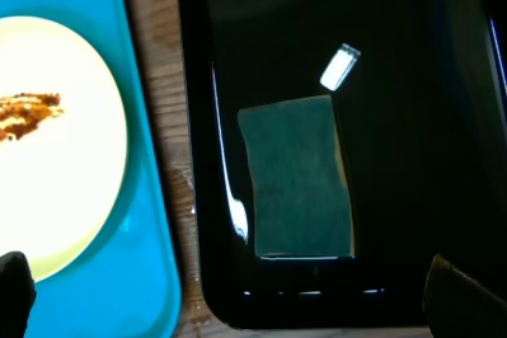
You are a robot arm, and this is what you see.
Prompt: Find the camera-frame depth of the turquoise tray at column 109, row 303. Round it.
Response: 27 cm

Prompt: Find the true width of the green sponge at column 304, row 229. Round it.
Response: 6 cm

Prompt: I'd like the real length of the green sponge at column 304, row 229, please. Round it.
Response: 9 cm

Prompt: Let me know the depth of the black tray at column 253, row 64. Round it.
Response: 27 cm

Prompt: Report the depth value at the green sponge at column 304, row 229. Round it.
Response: 25 cm

